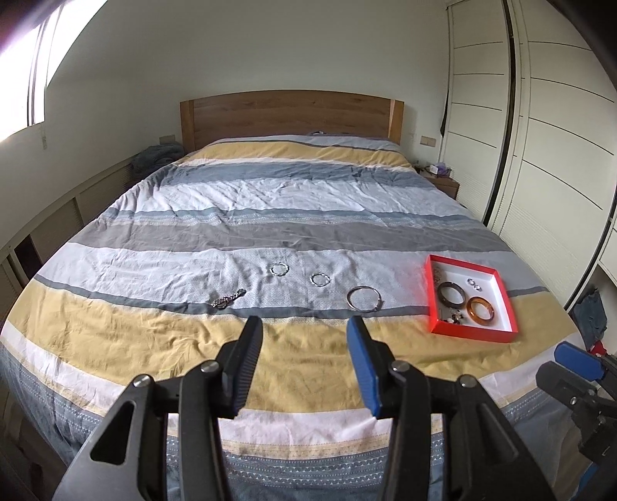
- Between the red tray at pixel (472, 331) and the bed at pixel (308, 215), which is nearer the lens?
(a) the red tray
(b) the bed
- a
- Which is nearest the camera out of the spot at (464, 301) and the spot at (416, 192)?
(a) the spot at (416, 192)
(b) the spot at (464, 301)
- b
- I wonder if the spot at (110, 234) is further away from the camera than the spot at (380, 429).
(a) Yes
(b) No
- a
